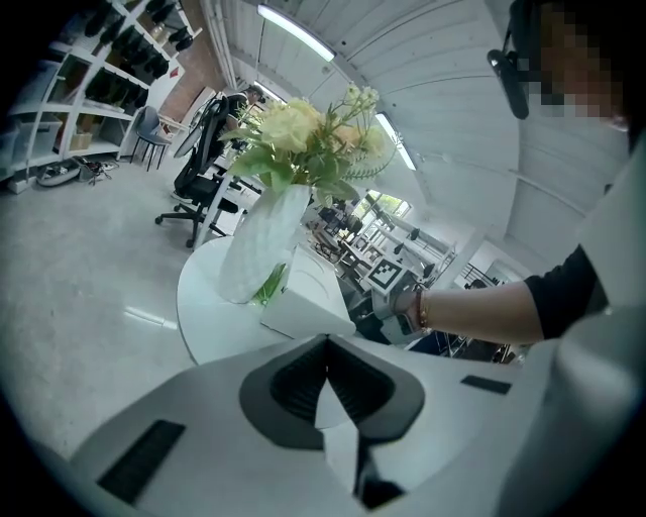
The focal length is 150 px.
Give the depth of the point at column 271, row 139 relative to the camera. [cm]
around 12.1cm
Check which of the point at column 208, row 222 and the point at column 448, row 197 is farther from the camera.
the point at column 448, row 197
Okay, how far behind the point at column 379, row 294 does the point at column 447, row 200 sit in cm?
around 243.0cm
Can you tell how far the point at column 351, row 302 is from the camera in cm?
around 48.6cm
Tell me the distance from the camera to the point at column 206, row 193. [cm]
around 97.3cm
